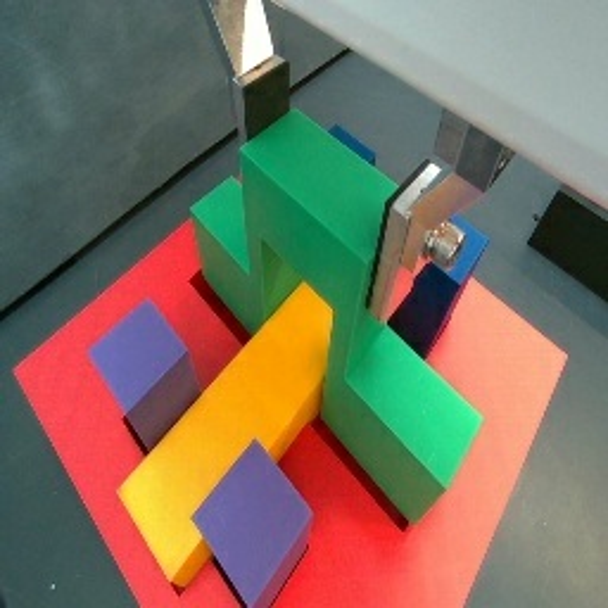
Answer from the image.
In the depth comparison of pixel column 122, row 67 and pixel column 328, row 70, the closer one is pixel column 122, row 67.
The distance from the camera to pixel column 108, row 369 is 5.9 inches.
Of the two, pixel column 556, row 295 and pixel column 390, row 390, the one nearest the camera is pixel column 390, row 390.
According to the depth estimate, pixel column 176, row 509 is 6.0 inches from the camera.
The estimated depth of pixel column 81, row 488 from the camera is 7.1 inches.
